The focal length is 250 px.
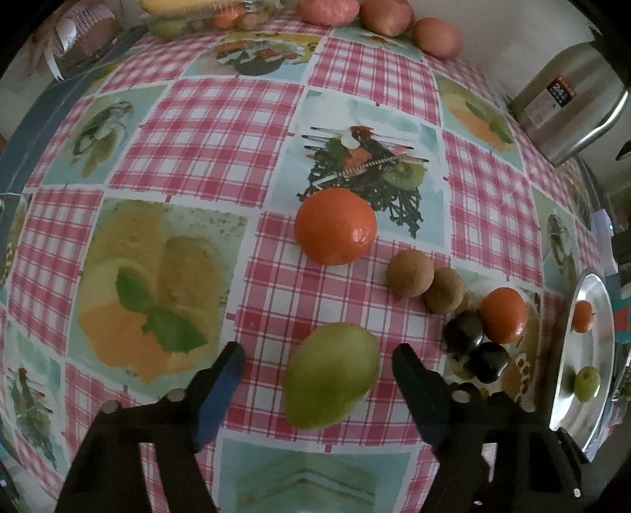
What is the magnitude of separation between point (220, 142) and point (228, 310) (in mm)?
111

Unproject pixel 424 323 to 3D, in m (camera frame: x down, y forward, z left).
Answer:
(0.038, 0.134, -0.065)

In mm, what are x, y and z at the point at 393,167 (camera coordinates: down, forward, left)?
(-63, 160, -53)

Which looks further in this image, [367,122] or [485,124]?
[485,124]

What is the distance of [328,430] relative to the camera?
110 millimetres

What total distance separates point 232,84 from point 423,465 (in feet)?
1.041

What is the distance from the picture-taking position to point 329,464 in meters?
0.103

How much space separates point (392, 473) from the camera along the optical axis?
0.343 feet

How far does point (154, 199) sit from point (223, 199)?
0.158 ft

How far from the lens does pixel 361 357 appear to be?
0.093m

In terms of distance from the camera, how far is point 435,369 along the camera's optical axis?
5.02 inches

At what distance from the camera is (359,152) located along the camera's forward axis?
15.9 centimetres

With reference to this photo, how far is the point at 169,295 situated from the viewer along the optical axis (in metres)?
0.119

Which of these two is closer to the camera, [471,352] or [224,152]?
[471,352]

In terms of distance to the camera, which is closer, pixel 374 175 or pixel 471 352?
pixel 471 352

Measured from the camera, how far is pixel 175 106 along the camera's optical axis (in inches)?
6.07

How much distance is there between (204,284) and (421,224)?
0.135 m

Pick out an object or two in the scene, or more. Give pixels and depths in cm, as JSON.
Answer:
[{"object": "checked oilcloth table", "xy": [214, 126], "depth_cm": 15.2}]
